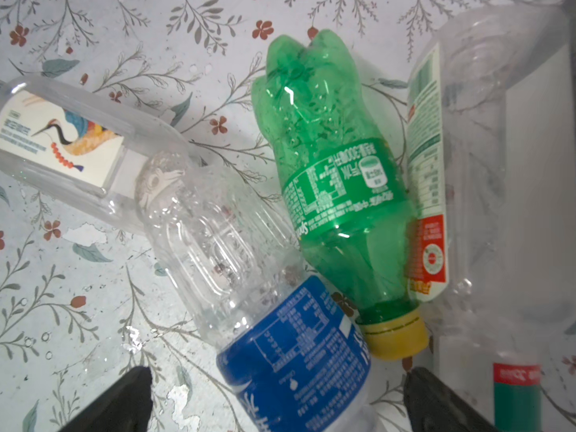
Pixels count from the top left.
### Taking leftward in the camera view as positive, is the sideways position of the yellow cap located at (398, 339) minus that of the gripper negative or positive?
negative

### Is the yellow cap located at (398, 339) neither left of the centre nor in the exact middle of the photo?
yes

